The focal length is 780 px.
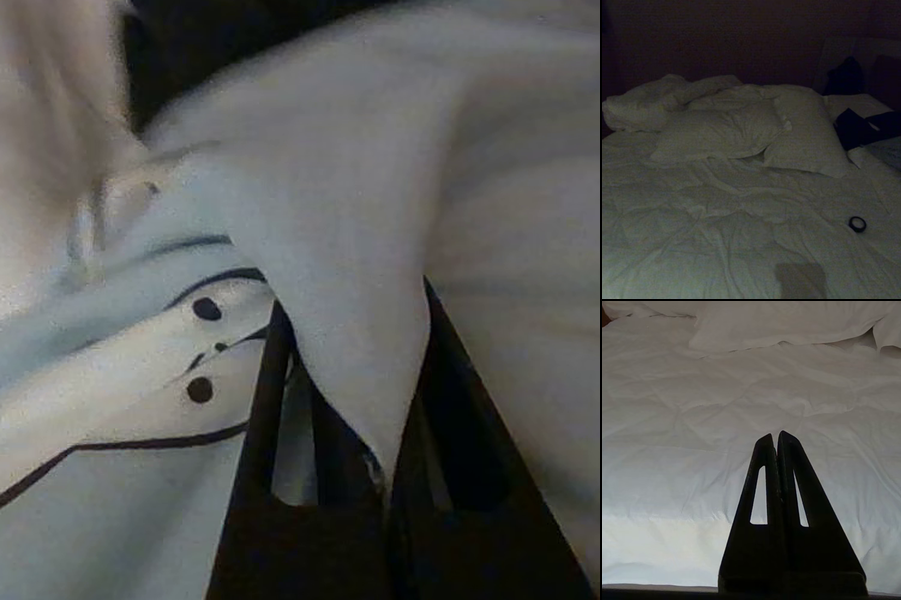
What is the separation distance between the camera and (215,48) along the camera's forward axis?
2.337 ft

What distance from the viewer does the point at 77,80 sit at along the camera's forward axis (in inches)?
32.85

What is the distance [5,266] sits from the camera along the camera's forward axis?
61.8cm

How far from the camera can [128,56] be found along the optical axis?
859 mm

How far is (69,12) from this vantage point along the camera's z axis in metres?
0.885
